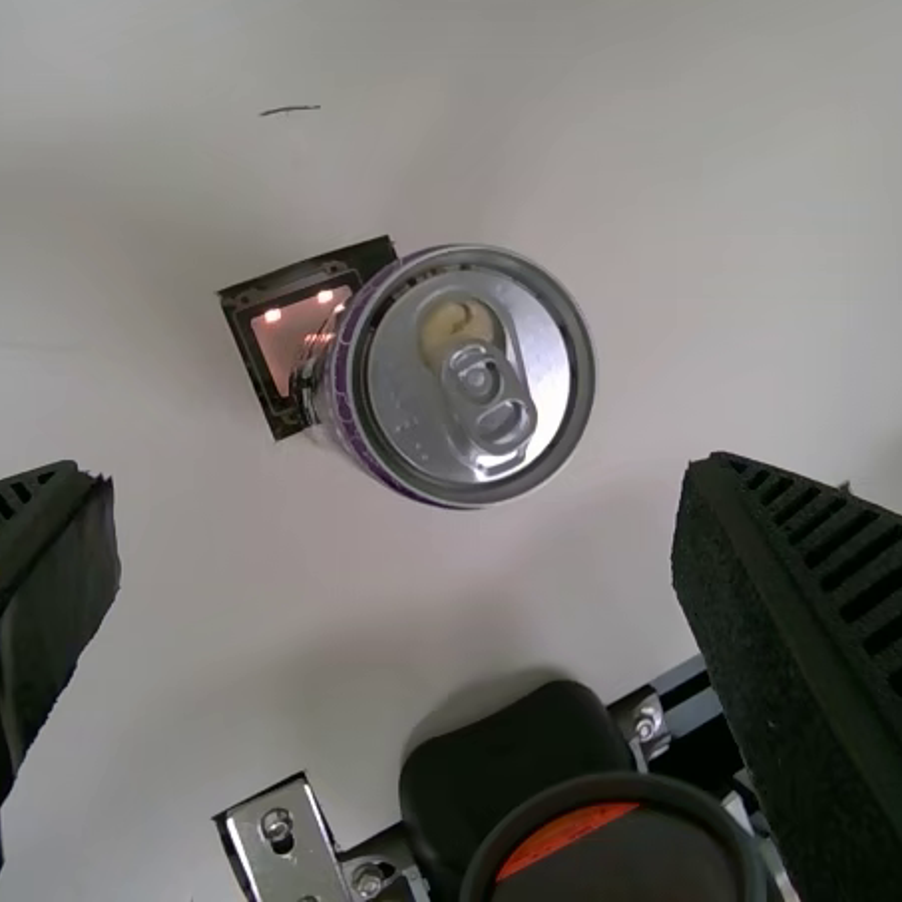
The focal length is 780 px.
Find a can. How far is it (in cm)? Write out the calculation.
Pixel: (451, 375)
Edge pixels: (367, 470), (555, 281)
Apparent size = sqrt((555 - 367)**2 + (470 - 281)**2) = 267 px
True size ~ 5.6 cm
Depth = focal length * true size / apparent size = 780 * 5.6 / 267 = 16.4 cm
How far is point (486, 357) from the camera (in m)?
0.16
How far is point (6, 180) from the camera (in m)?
0.27
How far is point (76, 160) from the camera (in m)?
0.28
